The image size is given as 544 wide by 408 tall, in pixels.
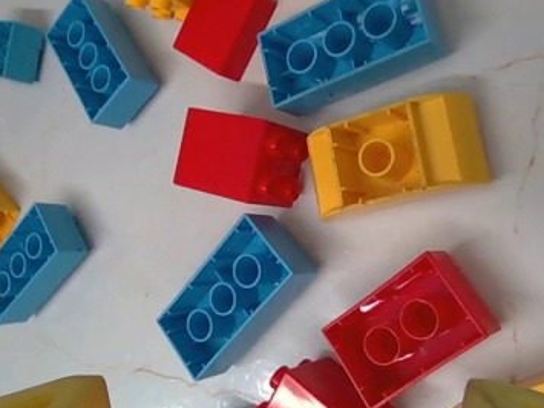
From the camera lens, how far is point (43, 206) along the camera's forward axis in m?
0.31

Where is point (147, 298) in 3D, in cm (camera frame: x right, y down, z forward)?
(-5.9, 4.5, 28.8)

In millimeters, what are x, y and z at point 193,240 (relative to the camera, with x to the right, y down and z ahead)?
(-35, 16, 274)

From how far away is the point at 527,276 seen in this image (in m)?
0.20

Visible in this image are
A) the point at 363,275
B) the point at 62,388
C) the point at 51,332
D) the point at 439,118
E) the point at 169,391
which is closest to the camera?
the point at 62,388

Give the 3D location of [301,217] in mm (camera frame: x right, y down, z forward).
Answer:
(12, 5, 243)

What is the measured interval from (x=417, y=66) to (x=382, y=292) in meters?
0.08

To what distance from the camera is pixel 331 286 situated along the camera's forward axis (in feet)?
0.77

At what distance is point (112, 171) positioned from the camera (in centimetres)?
30.7

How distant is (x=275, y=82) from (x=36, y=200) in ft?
0.59

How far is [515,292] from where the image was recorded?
19.7 centimetres

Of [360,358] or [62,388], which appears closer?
[62,388]

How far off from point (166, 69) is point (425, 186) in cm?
15.3

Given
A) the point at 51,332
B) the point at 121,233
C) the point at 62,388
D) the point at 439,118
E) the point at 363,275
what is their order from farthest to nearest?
1. the point at 51,332
2. the point at 121,233
3. the point at 363,275
4. the point at 439,118
5. the point at 62,388

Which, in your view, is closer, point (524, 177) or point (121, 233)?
point (524, 177)

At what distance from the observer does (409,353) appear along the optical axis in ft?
0.65

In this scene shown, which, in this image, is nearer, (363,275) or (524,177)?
(524,177)

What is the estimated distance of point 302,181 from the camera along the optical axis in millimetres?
243

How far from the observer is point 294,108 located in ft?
0.75

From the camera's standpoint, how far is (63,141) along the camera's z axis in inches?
13.01

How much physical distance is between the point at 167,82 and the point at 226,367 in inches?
5.35

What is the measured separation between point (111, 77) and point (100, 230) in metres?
0.08

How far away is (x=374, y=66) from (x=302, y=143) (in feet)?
0.15
